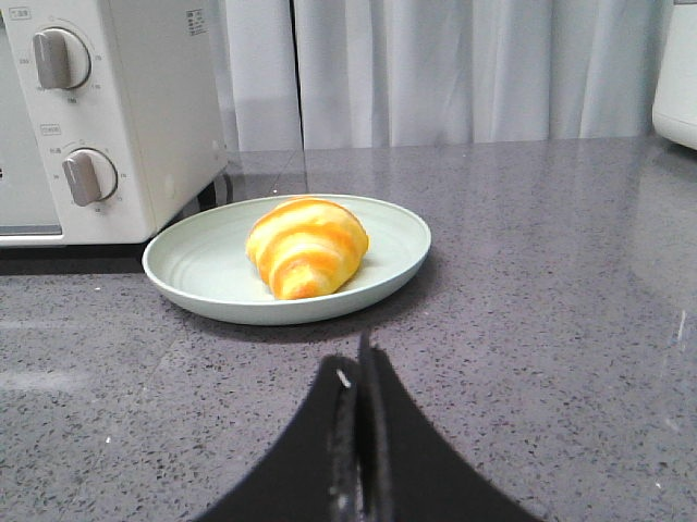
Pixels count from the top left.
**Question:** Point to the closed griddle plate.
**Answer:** I'd need a view that shows the closed griddle plate, and this one doesn't.

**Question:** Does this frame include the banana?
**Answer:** no

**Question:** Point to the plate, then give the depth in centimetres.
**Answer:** (197, 277), 37 cm

